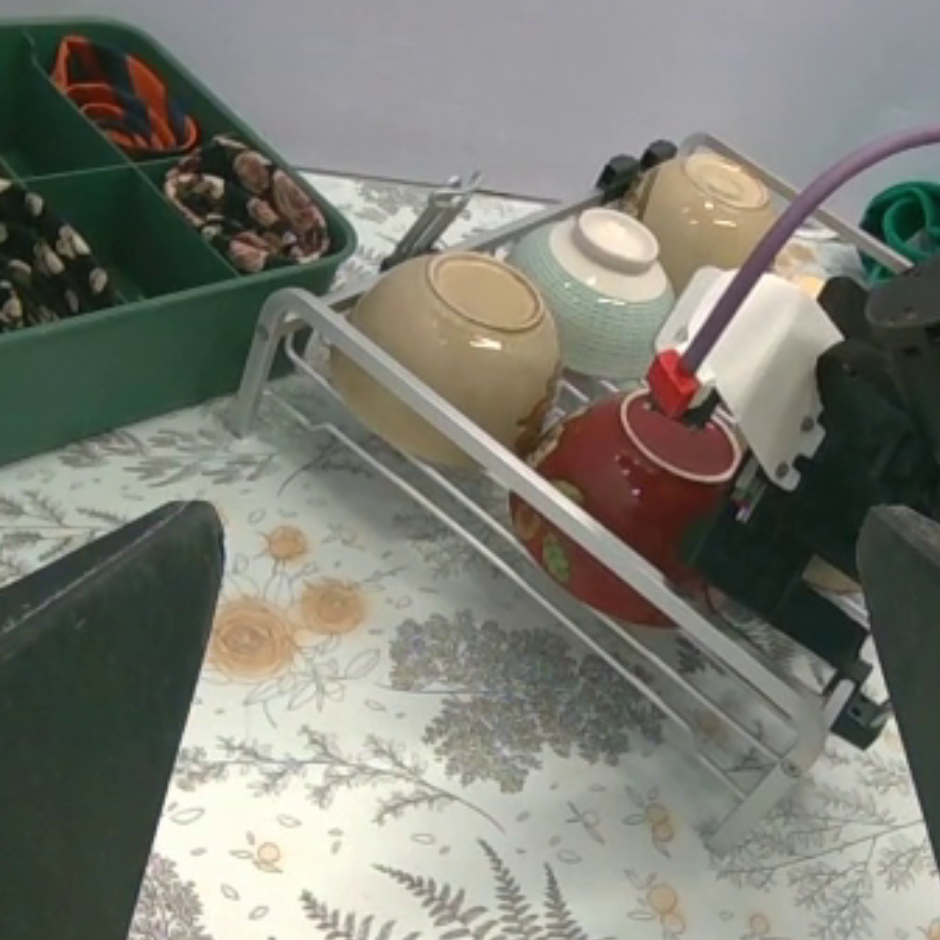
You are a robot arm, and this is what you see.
In the camera view, which horizontal direction from the beige bowl at (463,320) is the gripper in?
Right

the spot where the red bowl at (647,474) is: what camera-relative move (left/right, up/down, forward/back) gets the beige bowl at (463,320) there? No need to be exact.
Right by 8 centimeters, down by 7 centimeters and back by 5 centimeters

